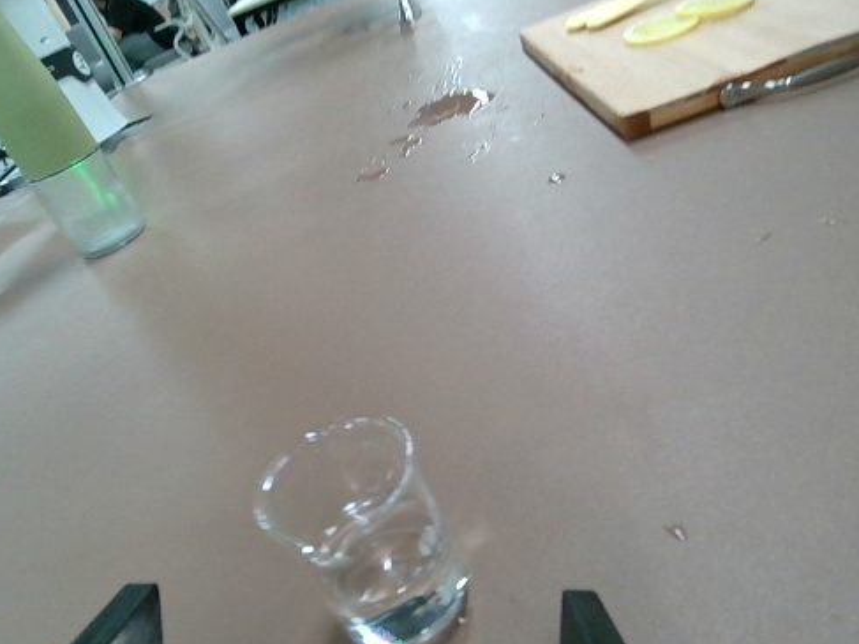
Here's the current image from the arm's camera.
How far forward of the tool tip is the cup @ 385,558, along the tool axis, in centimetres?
Around 5.2cm to go.
